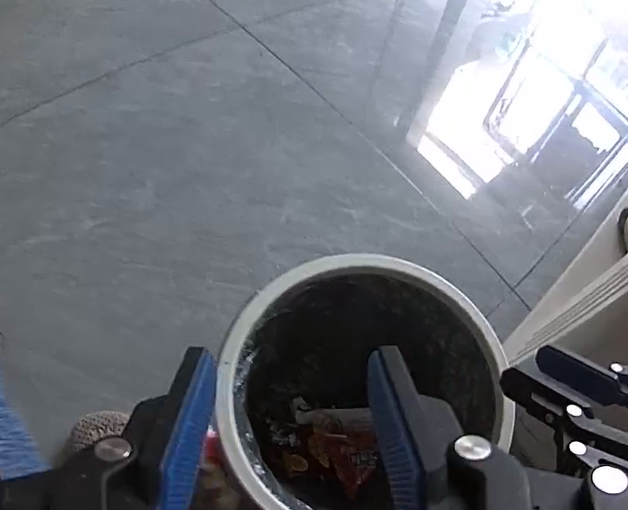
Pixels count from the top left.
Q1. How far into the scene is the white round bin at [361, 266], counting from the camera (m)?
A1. Approx. 0.406 metres.

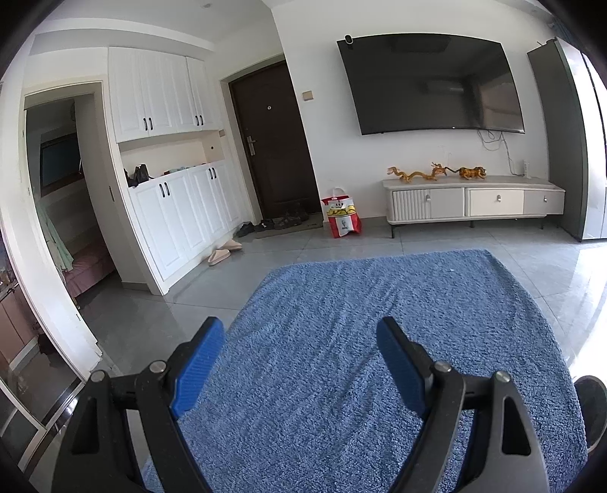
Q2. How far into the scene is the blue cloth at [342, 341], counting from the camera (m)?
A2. Approx. 0.352 metres.

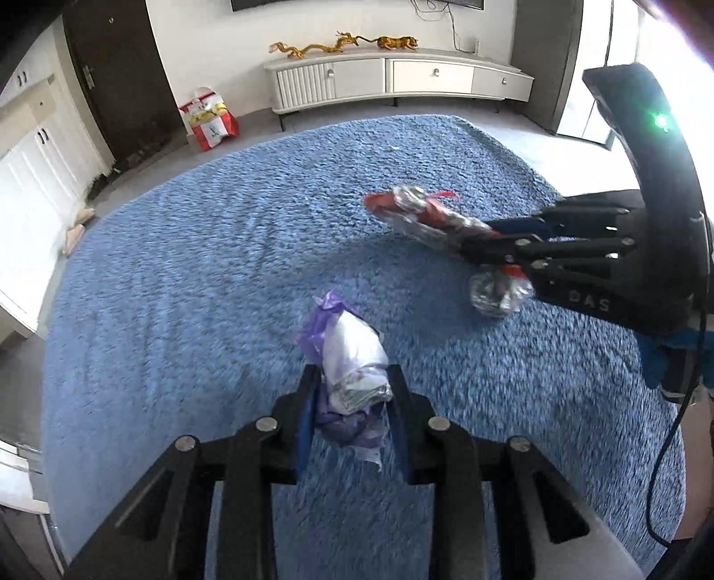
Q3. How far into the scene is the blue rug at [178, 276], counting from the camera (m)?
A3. Approx. 0.192 metres.

